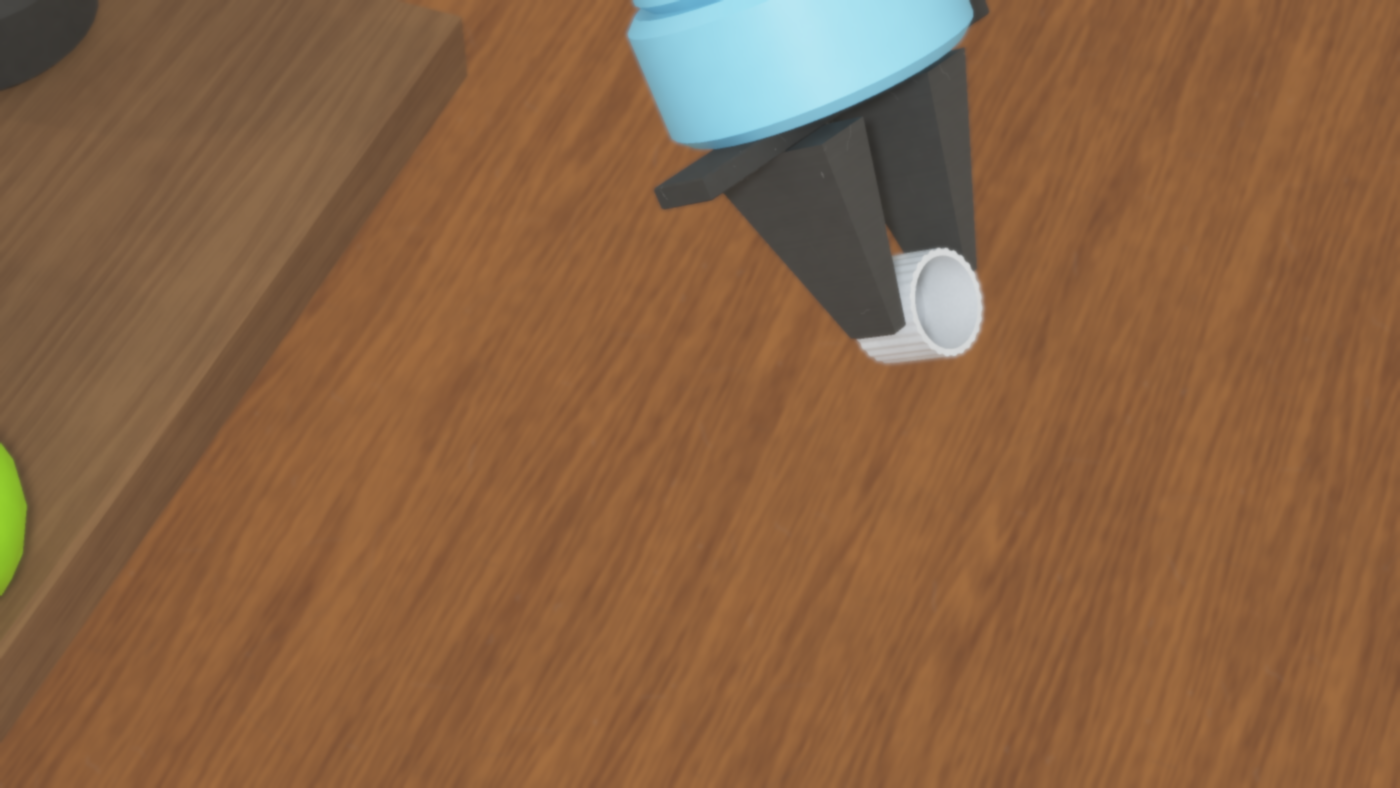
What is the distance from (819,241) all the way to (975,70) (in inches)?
59.06

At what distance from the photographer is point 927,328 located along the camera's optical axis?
0.673m

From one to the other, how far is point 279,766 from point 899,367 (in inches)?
21.19

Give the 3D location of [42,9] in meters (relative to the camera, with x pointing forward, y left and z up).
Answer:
(0.843, 0.214, 0.125)

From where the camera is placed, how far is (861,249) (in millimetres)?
630

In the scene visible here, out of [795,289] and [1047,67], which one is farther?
[1047,67]

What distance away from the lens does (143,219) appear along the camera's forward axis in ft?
2.670

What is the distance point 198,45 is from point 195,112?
3.4cm

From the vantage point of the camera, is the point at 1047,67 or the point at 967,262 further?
the point at 1047,67

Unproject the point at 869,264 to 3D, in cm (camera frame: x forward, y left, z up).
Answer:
(63.2, -4.1, 3.2)

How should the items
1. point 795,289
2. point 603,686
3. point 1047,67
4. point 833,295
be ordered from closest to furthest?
point 833,295
point 603,686
point 795,289
point 1047,67

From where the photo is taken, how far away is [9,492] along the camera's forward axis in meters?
0.681

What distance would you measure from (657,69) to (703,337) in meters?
1.280

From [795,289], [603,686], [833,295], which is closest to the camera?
[833,295]

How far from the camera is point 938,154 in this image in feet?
2.135

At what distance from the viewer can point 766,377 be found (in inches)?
73.86

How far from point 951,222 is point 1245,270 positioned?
133.3 centimetres

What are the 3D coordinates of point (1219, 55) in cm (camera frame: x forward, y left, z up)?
(211.6, -42.4, 27.6)

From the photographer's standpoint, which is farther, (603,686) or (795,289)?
(795,289)

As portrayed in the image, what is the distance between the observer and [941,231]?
66.3cm

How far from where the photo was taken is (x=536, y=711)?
167.6cm

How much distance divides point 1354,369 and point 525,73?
702 millimetres

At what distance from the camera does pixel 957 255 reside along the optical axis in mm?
658
